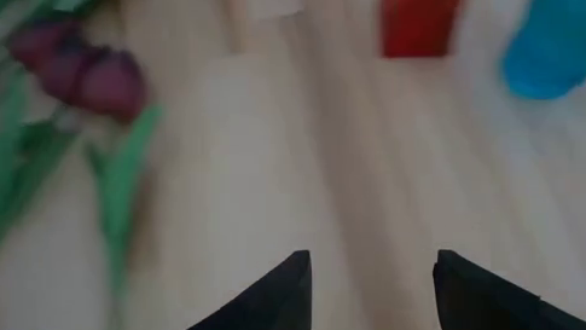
### Which side should the gripper move toward to decrease its distance from the dark maroon tulip near 114,91?
Options: right | left
left

### Would a 300 mm forward shift leave the gripper's fingertips short of the dark maroon tulip near 114,91?
Options: No | Yes
No

